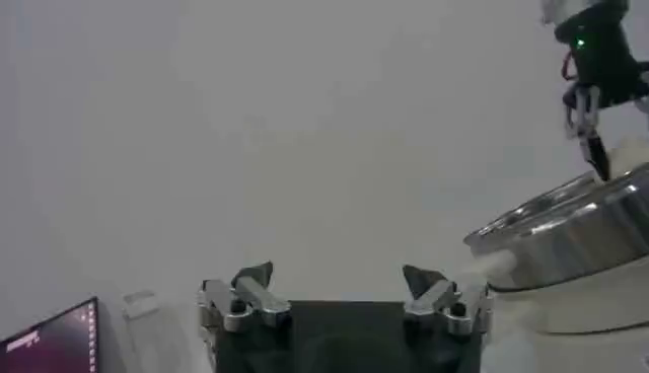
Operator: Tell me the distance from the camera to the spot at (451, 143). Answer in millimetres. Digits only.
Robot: 712
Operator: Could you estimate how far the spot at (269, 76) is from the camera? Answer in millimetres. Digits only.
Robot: 723
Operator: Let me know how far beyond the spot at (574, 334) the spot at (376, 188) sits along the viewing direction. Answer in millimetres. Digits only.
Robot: 333
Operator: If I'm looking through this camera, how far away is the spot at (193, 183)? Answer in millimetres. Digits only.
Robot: 715
